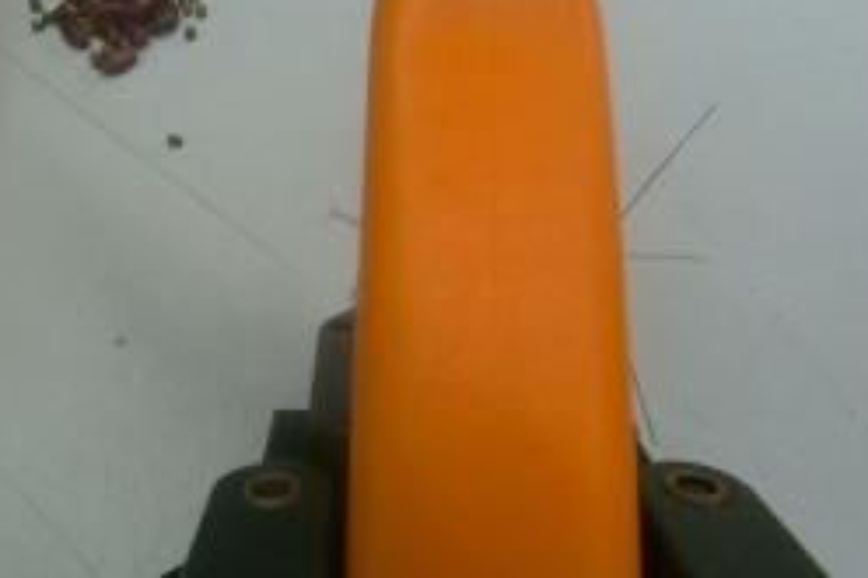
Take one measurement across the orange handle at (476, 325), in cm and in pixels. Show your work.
Physical size ≈ 2.5 cm
Edge pixels: (358, 325), (624, 325)
Size in pixels = 624 - 358 = 266 px
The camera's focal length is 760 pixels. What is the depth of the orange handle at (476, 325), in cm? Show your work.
Depth = focal length × physical size / size in pixels = 760 × 2.5 / 266 = 7.1 cm
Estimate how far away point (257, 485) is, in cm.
8.0
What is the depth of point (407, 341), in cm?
7.1
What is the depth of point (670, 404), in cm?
19.1
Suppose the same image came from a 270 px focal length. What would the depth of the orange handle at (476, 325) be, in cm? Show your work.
Depth = focal length × physical size / size in pixels = 270 × 2.5 / 266 = 2.5 cm
